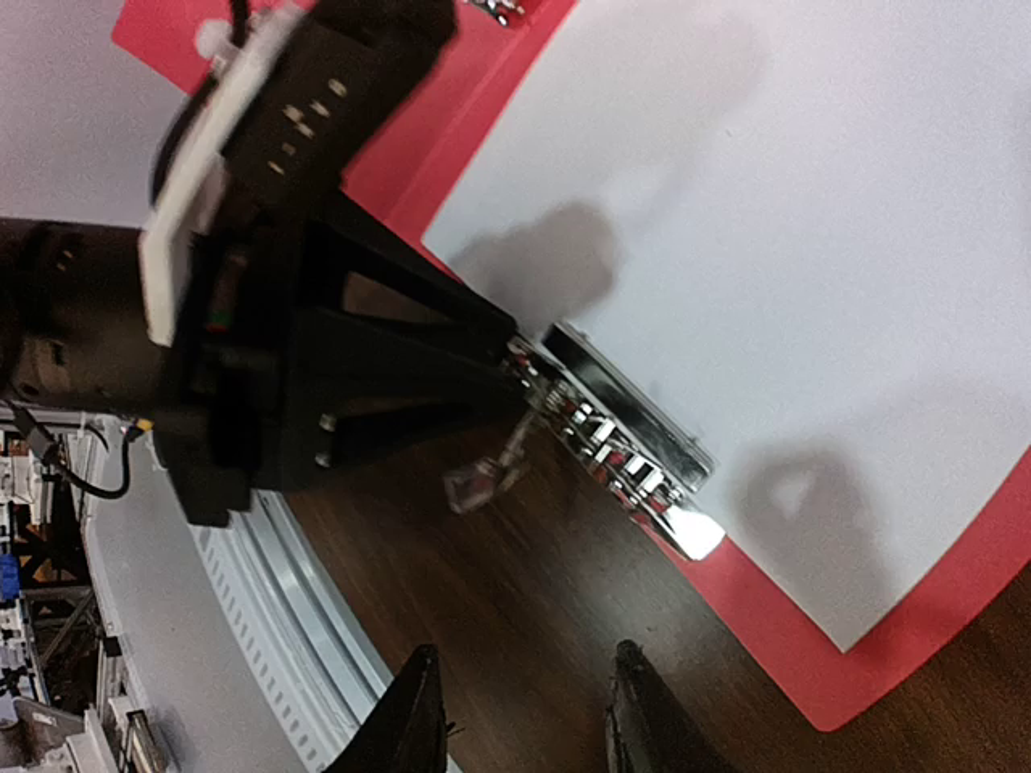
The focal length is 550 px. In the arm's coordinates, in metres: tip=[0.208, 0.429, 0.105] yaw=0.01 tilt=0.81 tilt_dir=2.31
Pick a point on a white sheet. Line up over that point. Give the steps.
White sheet: at (770, 197)
Spot straight below the gripper: (671, 582)
Offset right in the picture ≈ 0.041 m
Offset up in the picture ≈ 0.113 m
Picture right, in the arm's axes = (cos(yaw), sin(yaw)) = (cos(0.01), sin(0.01)) = (1.000, 0.010)
Picture up, in the arm's axes = (-sin(yaw), cos(yaw)) = (-0.010, 1.000)
Move = offset right × picture right + offset up × picture up = 0.041 × (1.000, 0.010) + 0.113 × (-0.010, 1.000) = (0.040, 0.113) m
Target = tip + move = (0.208, 0.429) + (0.040, 0.113) = (0.248, 0.542) m
Distance to move = √(0.040² + 0.113²) = 0.120 m
Lined up before moving (within 0.02 m)? 0.120 ≥ 0.02, so no
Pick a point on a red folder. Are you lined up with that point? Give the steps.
Red folder: at (403, 176)
Spot straight below the gripper: (671, 582)
Offset right in the picture ≈ -0.109 m
Offset up in the picture ≈ 0.167 m
Picture right, in the arm's axes = (cos(yaw), sin(yaw)) = (cos(0.01), sin(0.01)) = (1.000, 0.010)
Picture up, in the arm's axes = (-sin(yaw), cos(yaw)) = (-0.010, 1.000)
Move = offset right × picture right + offset up × picture up = -0.109 × (1.000, 0.010) + 0.167 × (-0.010, 1.000) = (-0.111, 0.166) m
Target = tip + move = (0.208, 0.429) + (-0.111, 0.166) = (0.097, 0.595) m
Distance to move = √((-0.111)² + 0.166²) = 0.200 m
Lined up (within 0.02 m)? 0.200 ≥ 0.02, so no
